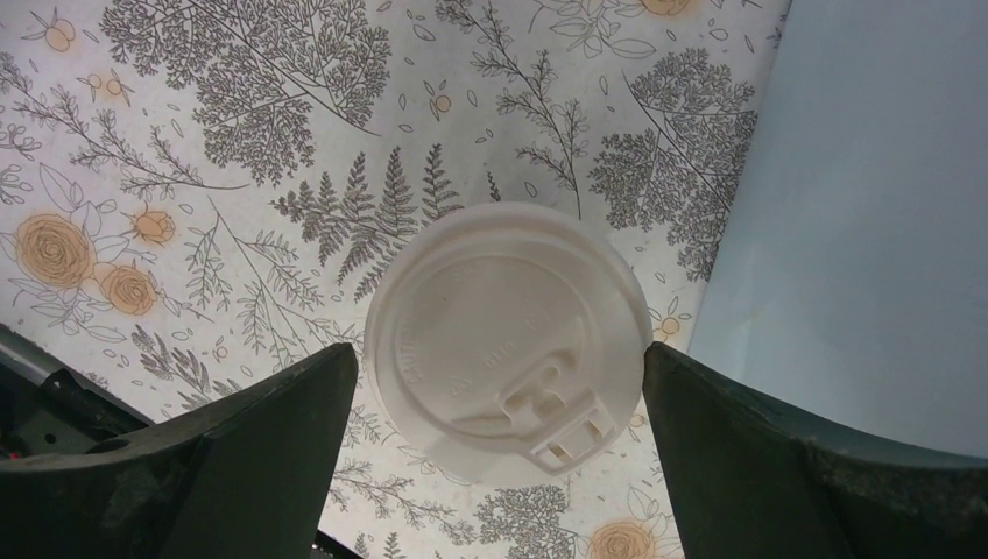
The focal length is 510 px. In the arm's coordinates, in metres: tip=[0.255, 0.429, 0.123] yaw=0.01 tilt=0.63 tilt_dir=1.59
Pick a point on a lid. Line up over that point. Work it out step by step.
Lid: at (509, 331)
Going straight down, the gripper lands at: (496, 347)
Gap right in the picture ~ 0.004 m
Gap up in the picture ~ 0.007 m
Picture right, in the arm's axes = (cos(yaw), sin(yaw)) = (cos(0.01), sin(0.01)) = (1.000, 0.010)
Picture up, in the arm's axes = (-sin(yaw), cos(yaw)) = (-0.010, 1.000)
Move = gap right * picture right + gap up * picture up = 0.004 * (1.000, 0.010) + 0.007 * (-0.010, 1.000) = (0.004, 0.007) m
Target = tip + move = (0.255, 0.429) + (0.004, 0.007) = (0.259, 0.436) m
Length of the move = sqrt(0.004**2 + 0.007**2) = 0.008 m
Already lined up (within 0.02 m)? 0.008 < 0.02, so yes
